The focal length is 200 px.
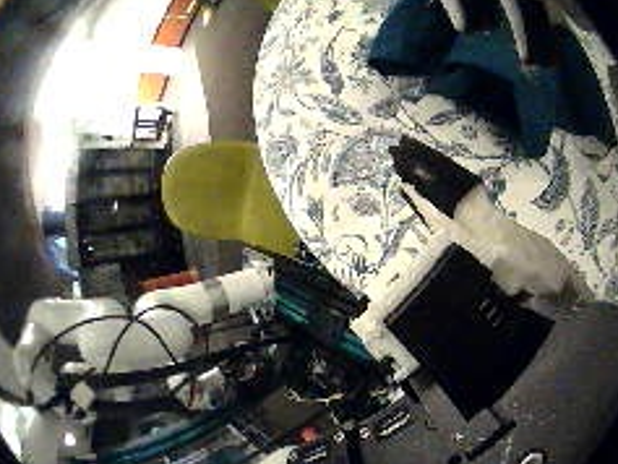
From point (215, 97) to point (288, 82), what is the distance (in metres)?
2.48

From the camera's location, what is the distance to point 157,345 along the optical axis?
0.28 m

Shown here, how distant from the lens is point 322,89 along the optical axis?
280mm

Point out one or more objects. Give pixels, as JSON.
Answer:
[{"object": "cloth", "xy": [501, 63]}]

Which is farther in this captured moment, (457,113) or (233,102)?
(233,102)

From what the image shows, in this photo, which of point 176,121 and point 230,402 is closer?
point 230,402

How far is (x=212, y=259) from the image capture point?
7.691 feet

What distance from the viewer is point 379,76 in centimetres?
22.2

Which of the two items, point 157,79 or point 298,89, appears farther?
point 157,79

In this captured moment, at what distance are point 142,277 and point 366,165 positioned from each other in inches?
156.71

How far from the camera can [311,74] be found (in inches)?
11.30

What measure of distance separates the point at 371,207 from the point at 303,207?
118 millimetres

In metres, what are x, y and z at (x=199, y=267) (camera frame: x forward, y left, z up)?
(2.685, 1.618, -0.517)

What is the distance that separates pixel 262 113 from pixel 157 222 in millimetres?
3576

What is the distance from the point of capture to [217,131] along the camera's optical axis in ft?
6.61

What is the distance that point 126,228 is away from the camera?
2506 mm

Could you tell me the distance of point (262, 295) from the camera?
1.621ft

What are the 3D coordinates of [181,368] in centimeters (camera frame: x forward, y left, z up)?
(23.4, 19.9, -21.4)
